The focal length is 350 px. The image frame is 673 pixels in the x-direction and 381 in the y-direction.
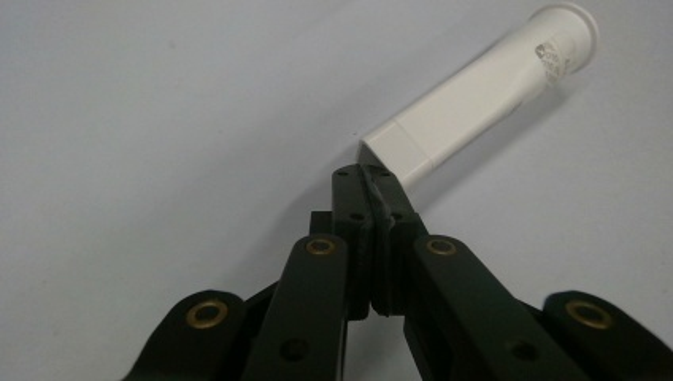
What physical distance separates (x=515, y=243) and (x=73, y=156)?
15.2 cm

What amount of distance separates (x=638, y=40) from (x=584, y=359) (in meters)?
0.158

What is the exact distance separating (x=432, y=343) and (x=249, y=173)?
0.255ft

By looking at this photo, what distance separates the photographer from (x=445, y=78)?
0.135m

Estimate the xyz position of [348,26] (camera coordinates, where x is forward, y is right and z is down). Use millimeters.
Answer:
(141, 5, -68)

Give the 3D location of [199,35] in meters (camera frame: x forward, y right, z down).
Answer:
(0.136, -0.054, -0.061)

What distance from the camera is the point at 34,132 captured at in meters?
0.118

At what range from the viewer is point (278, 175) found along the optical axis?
11.7 centimetres

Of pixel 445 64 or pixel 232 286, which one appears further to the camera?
pixel 445 64

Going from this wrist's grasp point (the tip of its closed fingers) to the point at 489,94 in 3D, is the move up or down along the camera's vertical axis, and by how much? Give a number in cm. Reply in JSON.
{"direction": "up", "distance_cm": 3.9}

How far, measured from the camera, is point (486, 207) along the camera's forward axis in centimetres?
11.8

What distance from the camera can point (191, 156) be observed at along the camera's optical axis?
118 millimetres

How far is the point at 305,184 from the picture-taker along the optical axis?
11.7cm

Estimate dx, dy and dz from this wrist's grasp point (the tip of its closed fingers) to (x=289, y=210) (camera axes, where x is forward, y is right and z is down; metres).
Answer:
(0.000, -0.025, -0.001)

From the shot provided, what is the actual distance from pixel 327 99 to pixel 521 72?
0.067 meters

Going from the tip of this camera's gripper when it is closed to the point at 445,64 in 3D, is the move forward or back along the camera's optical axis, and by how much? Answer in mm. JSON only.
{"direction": "forward", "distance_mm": 24}

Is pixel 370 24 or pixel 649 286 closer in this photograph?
pixel 649 286

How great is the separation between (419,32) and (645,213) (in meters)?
0.106

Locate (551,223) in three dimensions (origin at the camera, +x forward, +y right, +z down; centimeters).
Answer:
(11.7, 7.3, 1.1)

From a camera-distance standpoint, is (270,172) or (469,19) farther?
(469,19)

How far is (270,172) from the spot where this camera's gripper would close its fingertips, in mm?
35

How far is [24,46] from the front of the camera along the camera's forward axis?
130 mm

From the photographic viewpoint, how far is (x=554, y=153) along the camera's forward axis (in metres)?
0.126

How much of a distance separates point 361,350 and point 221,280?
47 mm

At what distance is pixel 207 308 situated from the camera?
6.0cm
